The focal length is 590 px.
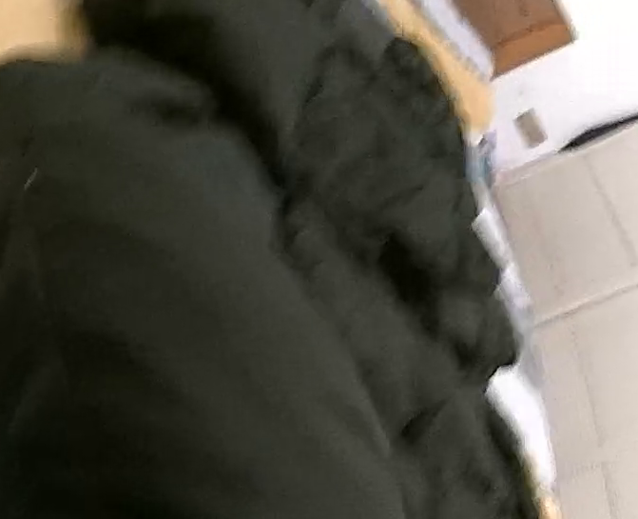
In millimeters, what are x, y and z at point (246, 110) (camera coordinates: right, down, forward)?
(-39, -82, 313)

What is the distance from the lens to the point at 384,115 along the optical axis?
0.411 metres

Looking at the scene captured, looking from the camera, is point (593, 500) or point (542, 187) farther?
point (542, 187)

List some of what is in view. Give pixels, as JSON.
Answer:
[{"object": "big dark puffy jacket", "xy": [186, 309]}]

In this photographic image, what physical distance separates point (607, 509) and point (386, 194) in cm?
144.4

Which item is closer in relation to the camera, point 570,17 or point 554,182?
point 570,17

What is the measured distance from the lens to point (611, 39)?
1943 mm

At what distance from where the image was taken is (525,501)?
18.58 inches

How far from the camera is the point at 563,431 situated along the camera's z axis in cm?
160.6

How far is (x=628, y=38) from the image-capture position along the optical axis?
75.98 inches

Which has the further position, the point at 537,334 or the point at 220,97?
the point at 537,334

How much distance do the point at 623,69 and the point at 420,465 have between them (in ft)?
7.421

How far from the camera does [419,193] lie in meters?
0.387

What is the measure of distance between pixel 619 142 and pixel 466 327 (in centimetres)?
211.5

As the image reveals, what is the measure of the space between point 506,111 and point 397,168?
2.031 metres

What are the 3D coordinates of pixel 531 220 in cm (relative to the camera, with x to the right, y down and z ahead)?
(83.2, -16.8, 220.5)

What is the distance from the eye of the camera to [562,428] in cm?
161.4

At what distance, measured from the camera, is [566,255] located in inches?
79.04
